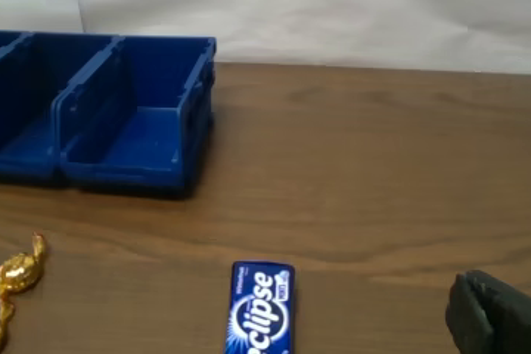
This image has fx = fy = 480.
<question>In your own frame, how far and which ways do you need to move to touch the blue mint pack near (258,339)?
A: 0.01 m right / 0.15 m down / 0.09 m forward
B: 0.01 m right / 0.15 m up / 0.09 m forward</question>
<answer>A</answer>
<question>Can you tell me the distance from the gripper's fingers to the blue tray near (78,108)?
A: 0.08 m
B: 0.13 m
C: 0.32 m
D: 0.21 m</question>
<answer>C</answer>
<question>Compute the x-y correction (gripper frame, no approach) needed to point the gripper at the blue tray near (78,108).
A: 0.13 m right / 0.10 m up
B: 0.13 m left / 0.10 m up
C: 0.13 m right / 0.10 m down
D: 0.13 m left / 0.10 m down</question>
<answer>D</answer>
